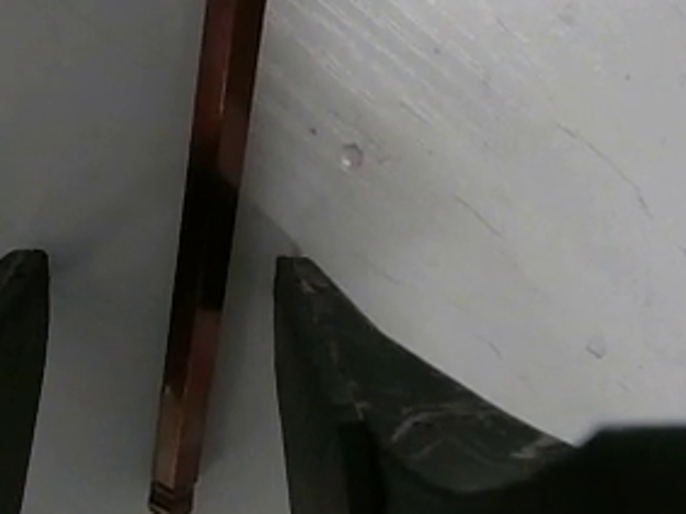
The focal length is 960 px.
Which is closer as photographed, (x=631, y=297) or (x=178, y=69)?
(x=178, y=69)

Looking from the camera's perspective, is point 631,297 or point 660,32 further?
point 631,297

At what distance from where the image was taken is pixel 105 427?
165 millimetres

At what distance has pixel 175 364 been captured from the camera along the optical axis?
6.16 inches

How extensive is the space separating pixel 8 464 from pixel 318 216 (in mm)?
59

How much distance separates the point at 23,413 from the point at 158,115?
0.151 feet

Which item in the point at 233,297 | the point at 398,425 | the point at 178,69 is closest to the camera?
the point at 398,425

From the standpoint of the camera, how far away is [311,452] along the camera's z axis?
0.274ft

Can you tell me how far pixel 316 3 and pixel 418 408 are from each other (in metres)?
0.064

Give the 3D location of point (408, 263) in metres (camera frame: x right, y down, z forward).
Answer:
(0.010, 0.001, 0.152)

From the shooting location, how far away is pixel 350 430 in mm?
83

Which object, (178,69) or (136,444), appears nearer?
(178,69)

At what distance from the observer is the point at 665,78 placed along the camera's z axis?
141 mm

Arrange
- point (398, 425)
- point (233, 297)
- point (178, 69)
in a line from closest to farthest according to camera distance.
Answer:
point (398, 425) → point (178, 69) → point (233, 297)

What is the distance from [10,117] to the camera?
0.437 feet

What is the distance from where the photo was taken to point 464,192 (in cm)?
14.7

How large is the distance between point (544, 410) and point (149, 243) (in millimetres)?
73

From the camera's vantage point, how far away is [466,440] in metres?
0.081

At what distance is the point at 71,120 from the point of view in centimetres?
13.4

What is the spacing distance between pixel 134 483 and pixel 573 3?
10.9cm

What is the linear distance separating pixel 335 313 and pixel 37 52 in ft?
0.185

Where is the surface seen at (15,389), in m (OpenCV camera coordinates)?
(-0.041, 0.017, 0.116)

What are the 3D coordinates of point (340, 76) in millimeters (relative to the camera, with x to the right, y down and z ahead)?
(0, -26, 135)
